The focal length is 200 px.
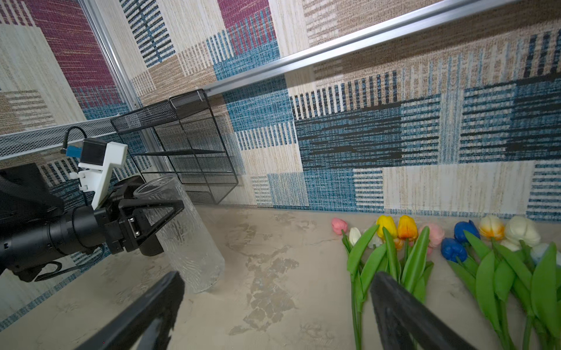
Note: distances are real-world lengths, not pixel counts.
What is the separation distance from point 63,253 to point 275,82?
504 millimetres

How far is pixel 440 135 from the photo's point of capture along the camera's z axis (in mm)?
420

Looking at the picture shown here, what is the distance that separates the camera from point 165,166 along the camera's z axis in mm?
838

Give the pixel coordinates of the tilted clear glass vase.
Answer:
[194,251]

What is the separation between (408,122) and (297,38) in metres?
0.309

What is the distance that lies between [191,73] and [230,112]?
0.165 metres

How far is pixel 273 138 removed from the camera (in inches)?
23.61

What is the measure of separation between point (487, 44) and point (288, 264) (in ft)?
1.732

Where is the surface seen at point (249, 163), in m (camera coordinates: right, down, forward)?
(-0.096, -0.029, 0.675)

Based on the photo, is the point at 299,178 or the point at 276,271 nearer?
the point at 276,271

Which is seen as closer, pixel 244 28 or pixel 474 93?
pixel 474 93

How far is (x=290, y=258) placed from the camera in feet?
1.458

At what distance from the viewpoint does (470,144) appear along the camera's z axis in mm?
405

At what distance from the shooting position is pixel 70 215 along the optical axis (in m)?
0.270

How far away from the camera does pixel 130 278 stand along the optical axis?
51.3cm

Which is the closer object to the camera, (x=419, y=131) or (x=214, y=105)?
(x=419, y=131)

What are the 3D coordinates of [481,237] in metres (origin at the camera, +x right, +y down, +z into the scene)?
(0.366, 0.109, 0.353)

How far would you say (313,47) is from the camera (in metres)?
0.451
